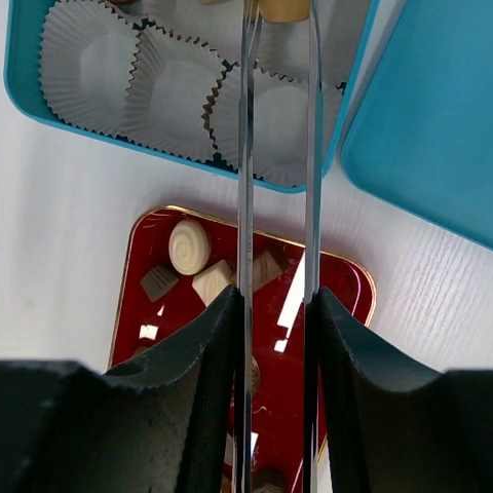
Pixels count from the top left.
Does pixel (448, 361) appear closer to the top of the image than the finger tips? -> No.
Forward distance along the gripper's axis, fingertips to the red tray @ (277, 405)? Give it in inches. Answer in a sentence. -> Counting only the direction the gripper points, the red tray @ (277, 405) is ahead of the jaw tips by 0.8 in.
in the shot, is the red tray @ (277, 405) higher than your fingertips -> No.
